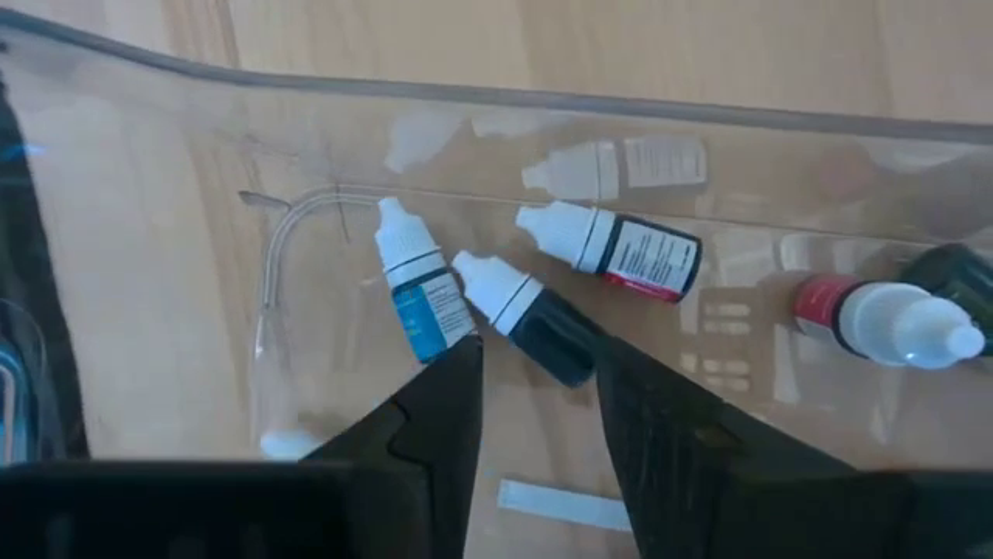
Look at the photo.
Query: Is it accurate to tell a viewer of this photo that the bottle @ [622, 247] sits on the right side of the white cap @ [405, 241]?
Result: yes
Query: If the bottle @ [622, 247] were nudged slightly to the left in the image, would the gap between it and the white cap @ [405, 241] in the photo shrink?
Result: yes
